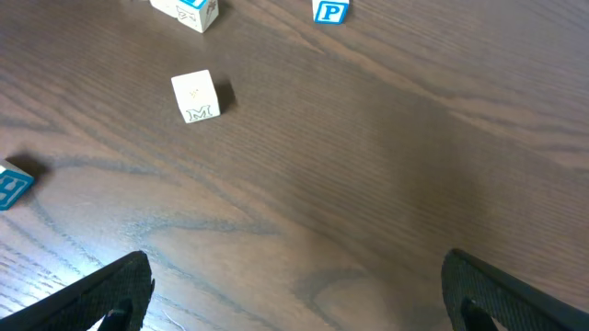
In image terms, the vertical direction the block at (193, 85) must move to reach the cube at (190, 13) is up.
For it to be horizontally centred in the picture, the block at (193, 85) would have to travel to the right.
